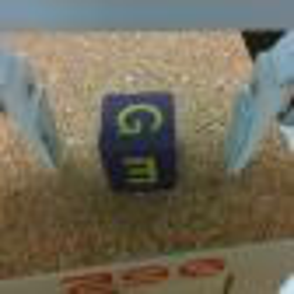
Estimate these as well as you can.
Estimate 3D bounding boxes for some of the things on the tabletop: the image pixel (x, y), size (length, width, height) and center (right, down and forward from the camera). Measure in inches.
- purple letter cube: [138, 131]; [1.4, 1.3, 1.4]; [-0.1, 0.0, 7.2] in

